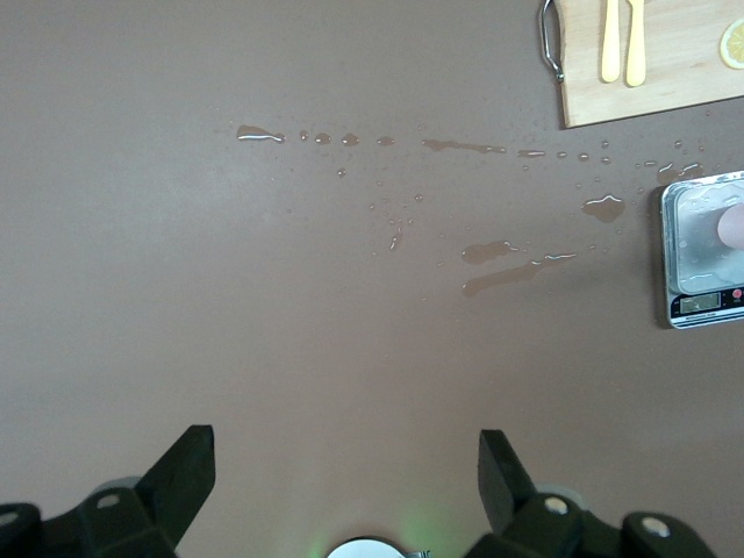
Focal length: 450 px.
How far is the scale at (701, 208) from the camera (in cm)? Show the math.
True size ≈ 20.1 cm
Edges: (702, 178), (702, 324)
Size in pixels = 324 - 178 = 146 px
Depth = focal length * true size / size in pixels = 450 * 20.1 / 146 = 62.0 cm
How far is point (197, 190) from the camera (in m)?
0.609
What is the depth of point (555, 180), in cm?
60.6
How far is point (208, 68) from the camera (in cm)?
57.8
